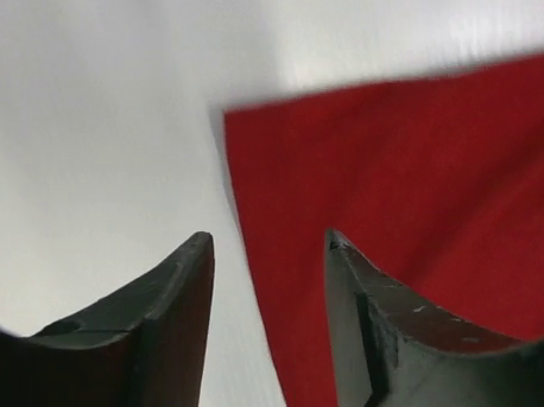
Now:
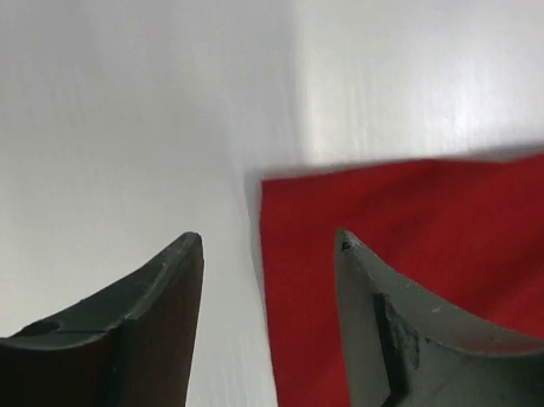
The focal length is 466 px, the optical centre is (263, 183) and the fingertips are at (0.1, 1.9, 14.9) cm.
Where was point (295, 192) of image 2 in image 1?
[258, 122]
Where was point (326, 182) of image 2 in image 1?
[287, 110]
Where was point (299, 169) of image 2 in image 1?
[262, 98]
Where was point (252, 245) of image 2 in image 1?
[222, 176]
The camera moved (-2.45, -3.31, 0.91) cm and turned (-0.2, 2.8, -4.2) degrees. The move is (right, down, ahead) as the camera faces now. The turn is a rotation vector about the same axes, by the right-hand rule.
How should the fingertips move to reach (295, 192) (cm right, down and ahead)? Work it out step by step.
Same point in image 1: (258, 122)
Lens distortion: small
With the camera's turn undone = (258, 122) rotated by (0.2, -2.8, 4.2) degrees = (240, 119)
Parallax in y = 119 - 192 = -73 px
Pixels from centre = 119 - 183 = -64 px
Depth = (focal length · move down - pixels from centre · move ahead) / parallax = (466 · (-3.31) - (-64) · 0.91) / (-73) = (-1542.46 - (-58.24)) / (-73) = -1484.22 / (-73) = 20.3 cm
Right of the camera = (x - centre x) · depth / focal length = (295 - 263) · 20.3 / 466 = 1.4 cm
Down from the camera = (y - centre y) · depth / focal length = (192 - 183) · 20.3 / 466 = 0.4 cm
From the fingertips = (right, down, depth) - fingertips = (1.4, 0.4, 20.3) - (0.1, 1.9, 14.9) = (1.3, -1.5, 5.4) cm
Between the fingers? no
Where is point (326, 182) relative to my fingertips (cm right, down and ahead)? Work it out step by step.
Same point in image 1: (287, 110)
Lens distortion: small
With the camera's turn undone = (287, 110) rotated by (0.2, -2.8, 4.2) degrees = (270, 110)
Parallax in y = 110 - 182 = -72 px
Pixels from centre = 110 - 183 = -73 px
Depth = (focal length · move down - pixels from centre · move ahead) / parallax = (466 · (-3.31) - (-73) · 0.91) / (-72) = (-1542.46 - (-66.43)) / (-72) = -1476.03 / (-72) = 20.5 cm
Right of the camera = (x - centre x) · depth / focal length = (326 - 263) · 20.5 / 466 = 2.8 cm
Down from the camera = (y - centre y) · depth / focal length = (182 - 183) · 20.5 / 466 = 0.0 cm
From the fingertips = (right, down, depth) - fingertips = (2.8, 0.0, 20.5) - (0.1, 1.9, 14.9) = (2.7, -1.9, 5.6) cm
Between the fingers? no
